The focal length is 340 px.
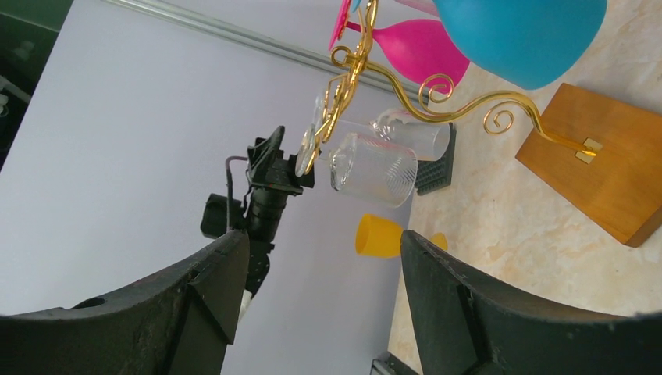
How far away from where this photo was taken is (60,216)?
2.434 feet

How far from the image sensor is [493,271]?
52.9 cm

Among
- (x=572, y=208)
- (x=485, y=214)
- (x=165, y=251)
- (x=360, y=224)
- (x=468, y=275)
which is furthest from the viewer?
(x=165, y=251)

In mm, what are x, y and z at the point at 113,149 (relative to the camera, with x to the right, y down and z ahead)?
(-510, -94, 784)

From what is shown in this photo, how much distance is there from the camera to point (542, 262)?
0.445 metres

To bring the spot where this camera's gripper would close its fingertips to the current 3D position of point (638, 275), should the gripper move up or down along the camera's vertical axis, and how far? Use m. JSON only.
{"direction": "down", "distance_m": 0.065}

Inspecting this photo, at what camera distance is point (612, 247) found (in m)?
0.364

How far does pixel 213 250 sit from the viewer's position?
0.114 m

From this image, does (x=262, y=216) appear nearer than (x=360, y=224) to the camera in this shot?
Yes

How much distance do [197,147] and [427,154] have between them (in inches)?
25.13

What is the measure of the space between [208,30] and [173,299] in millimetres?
930

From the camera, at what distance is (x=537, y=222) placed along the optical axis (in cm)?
47.1

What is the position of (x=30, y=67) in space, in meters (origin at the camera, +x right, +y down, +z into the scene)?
(-1.748, -0.710, 1.942)

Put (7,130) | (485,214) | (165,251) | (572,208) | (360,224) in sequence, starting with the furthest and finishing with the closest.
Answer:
(7,130) → (165,251) → (360,224) → (485,214) → (572,208)

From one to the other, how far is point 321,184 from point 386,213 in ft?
0.632

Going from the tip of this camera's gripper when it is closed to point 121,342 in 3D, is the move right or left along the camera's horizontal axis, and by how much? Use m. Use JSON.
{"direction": "left", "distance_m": 0.033}

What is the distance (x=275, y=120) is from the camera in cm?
88.0

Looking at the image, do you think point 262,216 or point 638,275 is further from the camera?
point 262,216

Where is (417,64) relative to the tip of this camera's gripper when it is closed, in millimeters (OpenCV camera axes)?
(111, -176, 268)

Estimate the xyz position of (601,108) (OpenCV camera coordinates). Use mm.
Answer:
(322, -96, 397)

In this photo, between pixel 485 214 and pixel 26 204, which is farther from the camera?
pixel 26 204

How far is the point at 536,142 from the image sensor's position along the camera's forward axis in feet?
1.577

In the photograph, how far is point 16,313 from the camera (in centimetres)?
69.8

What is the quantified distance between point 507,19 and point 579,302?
33.1 cm

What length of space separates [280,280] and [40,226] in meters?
0.540

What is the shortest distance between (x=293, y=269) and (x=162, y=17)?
0.713 metres

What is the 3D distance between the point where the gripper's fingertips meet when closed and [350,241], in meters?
0.742
